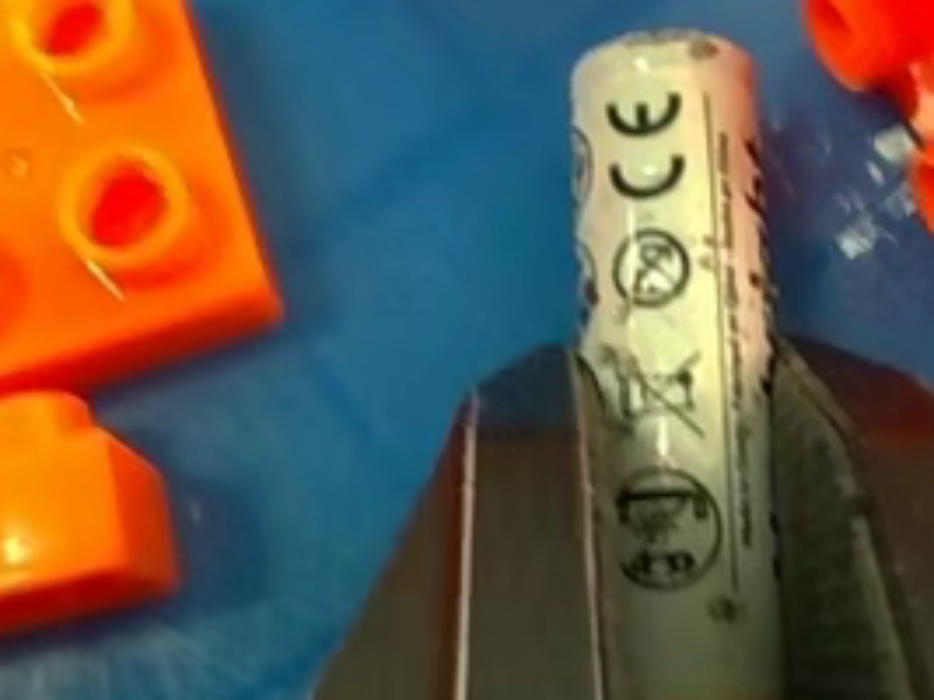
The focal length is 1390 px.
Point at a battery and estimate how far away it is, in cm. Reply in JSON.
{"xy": [669, 190], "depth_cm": 9.5}
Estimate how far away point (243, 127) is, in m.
0.113
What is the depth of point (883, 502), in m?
0.073
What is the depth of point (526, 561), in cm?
7.0
